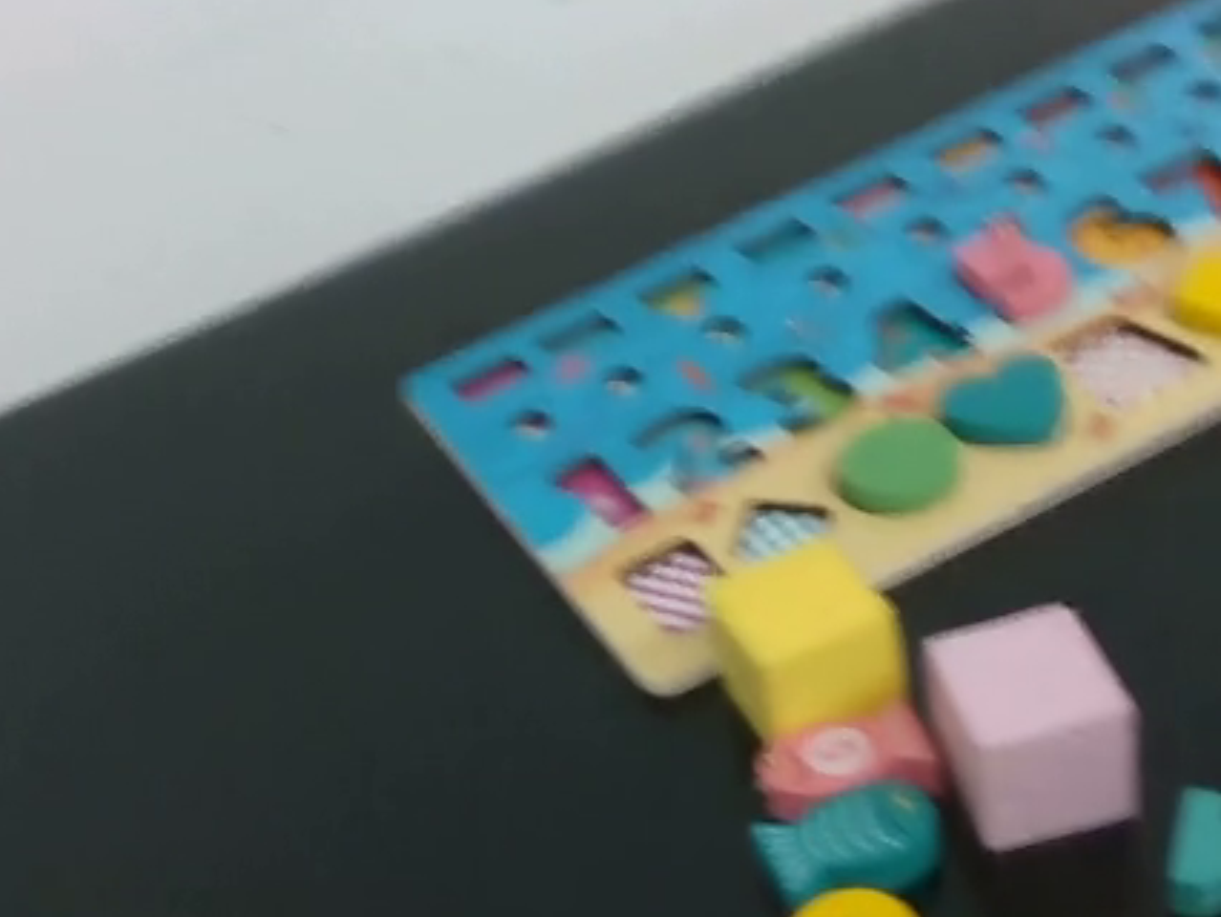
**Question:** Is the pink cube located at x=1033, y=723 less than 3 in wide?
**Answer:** Yes

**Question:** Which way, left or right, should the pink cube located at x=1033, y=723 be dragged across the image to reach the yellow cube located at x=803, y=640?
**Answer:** Left

